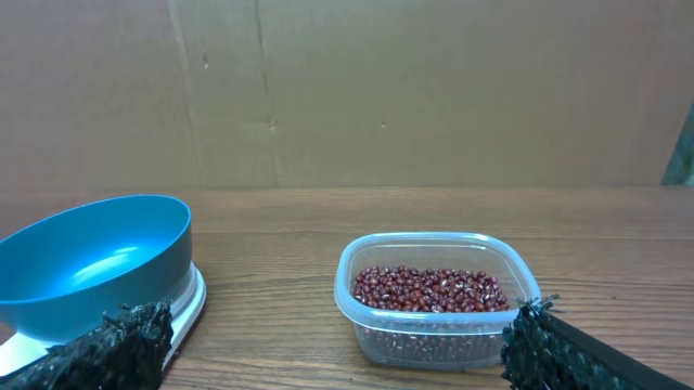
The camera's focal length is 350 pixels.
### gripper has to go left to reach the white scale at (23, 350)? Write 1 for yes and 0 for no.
1

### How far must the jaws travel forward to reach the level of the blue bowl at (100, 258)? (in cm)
approx. 23.7 cm

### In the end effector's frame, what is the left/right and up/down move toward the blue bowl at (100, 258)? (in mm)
left: 262 mm, down: 147 mm

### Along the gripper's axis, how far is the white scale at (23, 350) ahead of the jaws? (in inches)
approx. 5.7 in

